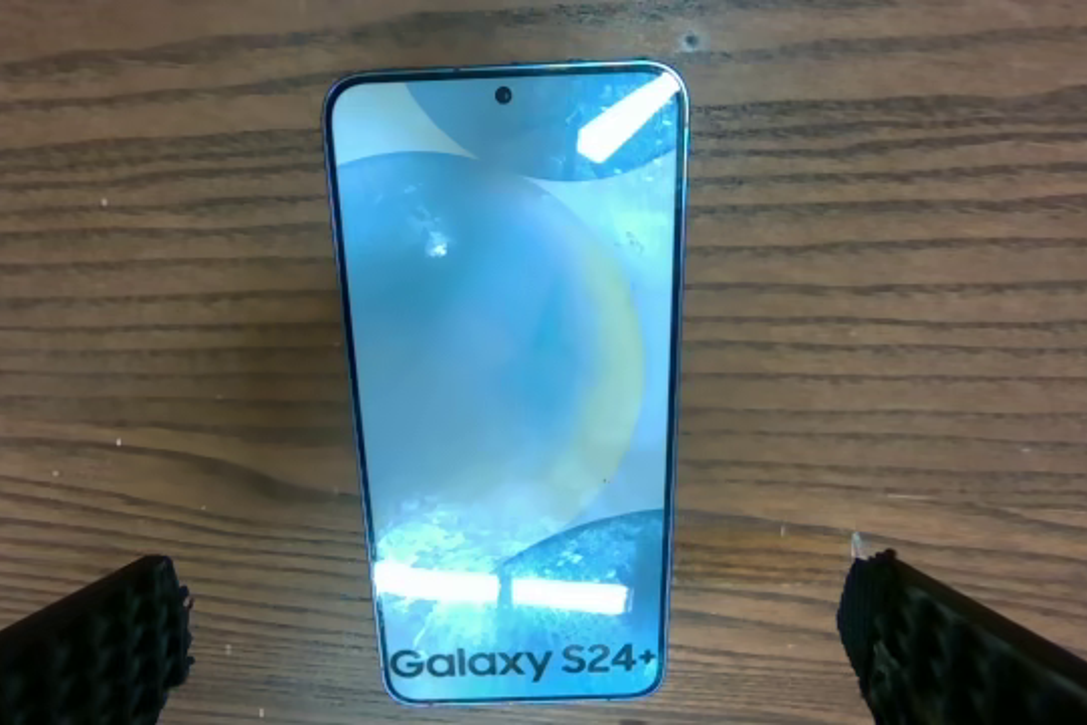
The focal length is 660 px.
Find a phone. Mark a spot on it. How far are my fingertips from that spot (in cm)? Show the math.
Where the fingertips would meet: pixel (496, 595), depth ≈ 9.5 cm
Phone: pixel (508, 164), depth ≈ 13.6 cm
Ahead = object depth − fingertip depth = 13.6 − 9.5 = 4.1 cm
Right of the fingertips ≈ 0.2 cm
Down from the fingertips ≈ -7.5 cm
Total distance = √(ahead² + right² + down²) = √(4.1² + 0.2² + (-7.5)²) = 8.5 cm
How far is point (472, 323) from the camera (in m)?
0.145
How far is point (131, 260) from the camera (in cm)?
15.0
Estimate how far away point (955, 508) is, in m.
0.169
